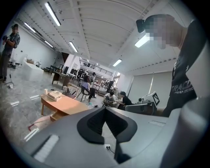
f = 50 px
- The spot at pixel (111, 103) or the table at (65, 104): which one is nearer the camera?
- The table at (65, 104).
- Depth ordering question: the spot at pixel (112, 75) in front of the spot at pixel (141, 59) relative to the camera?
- No.
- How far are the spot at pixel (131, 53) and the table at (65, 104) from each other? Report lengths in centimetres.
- About 308 centimeters.
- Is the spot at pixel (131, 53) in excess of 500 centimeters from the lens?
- No.
